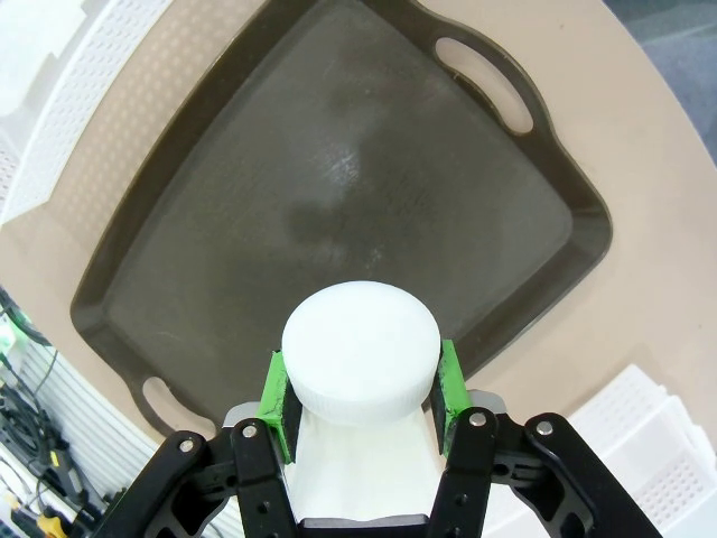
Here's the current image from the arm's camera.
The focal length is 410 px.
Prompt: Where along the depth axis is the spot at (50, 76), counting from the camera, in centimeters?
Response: 26.1

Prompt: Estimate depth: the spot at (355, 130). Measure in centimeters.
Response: 26.5

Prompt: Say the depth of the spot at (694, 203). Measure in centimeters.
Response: 25.8

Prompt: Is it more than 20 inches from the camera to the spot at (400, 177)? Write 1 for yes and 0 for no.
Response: 0

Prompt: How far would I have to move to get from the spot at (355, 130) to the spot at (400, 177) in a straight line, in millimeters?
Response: 45

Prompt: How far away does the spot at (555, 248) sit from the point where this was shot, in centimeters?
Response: 28.0

